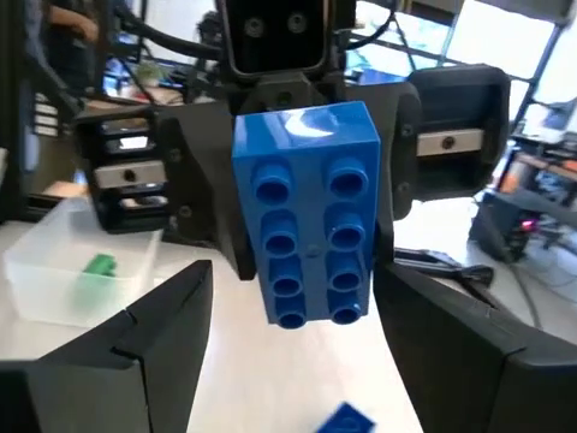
(1) Pick the farther one: point (536, 92) or point (290, 101).
Solution: point (536, 92)
(2) What's the camera depth reading for point (364, 189)? No need to be exact. Don't use digits.
Solution: eighty-five millimetres
(3) is the camera less than 50 millimetres away from point (393, 284)
Write 1 for yes and 0 for no.
Solution: 0
(4) How far off is point (364, 189) from point (536, 92)? No need to be exact. Don't use digits.
Solution: five thousand five hundred ninety-two millimetres
(5) What depth does the camera see point (297, 90) at? No need to be exact. Don't use digits.
Solution: one hundred sixty-nine millimetres
